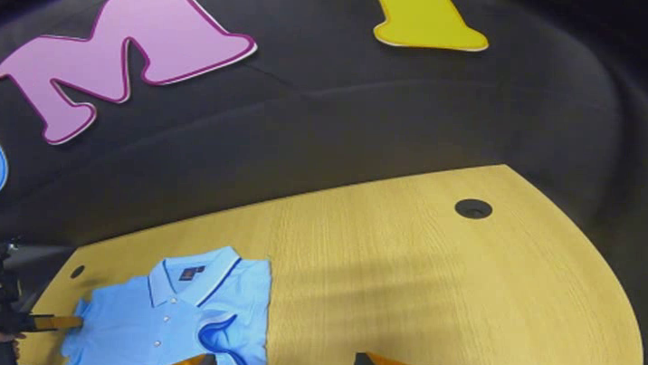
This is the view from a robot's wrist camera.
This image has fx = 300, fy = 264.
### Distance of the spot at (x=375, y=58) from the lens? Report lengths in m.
Around 0.412m.

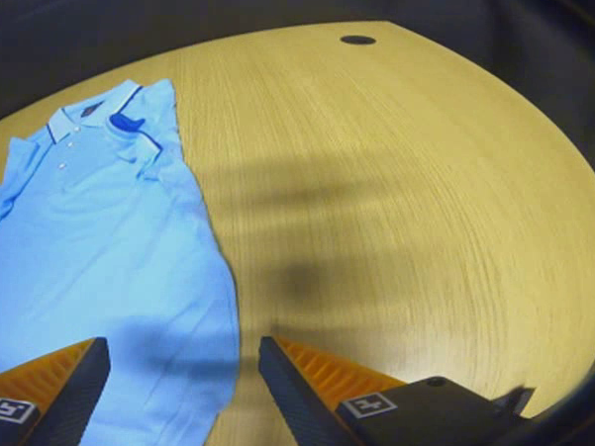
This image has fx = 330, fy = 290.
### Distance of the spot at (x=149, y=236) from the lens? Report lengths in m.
Around 0.251m.

